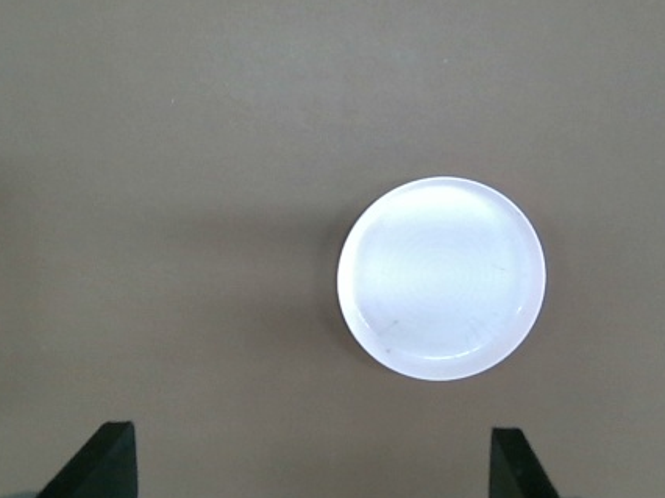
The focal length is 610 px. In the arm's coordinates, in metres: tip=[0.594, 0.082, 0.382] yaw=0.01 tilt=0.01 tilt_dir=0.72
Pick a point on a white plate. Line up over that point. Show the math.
White plate: pixel (442, 261)
Going straight down, the gripper lands at: (340, 239)
Gap right in the picture ≈ 0.092 m
Gap up in the picture ≈ -0.021 m
Picture right, in the arm's axes = (cos(yaw), sin(yaw)) = (cos(0.01), sin(0.01)) = (1.000, 0.010)
Picture up, in the arm's axes = (-sin(yaw), cos(yaw)) = (-0.010, 1.000)
Move = gap right × picture right + gap up × picture up = 0.092 × (1.000, 0.010) + (-0.021) × (-0.010, 1.000) = (0.092, -0.020) m
Target = tip + move = (0.594, 0.082) + (0.092, -0.020) = (0.686, 0.062) m
Length of the move = √(0.092² + (-0.020)²) = 0.094 m
Lined up already (within 0.02 m)? 0.094 ≥ 0.02, so no
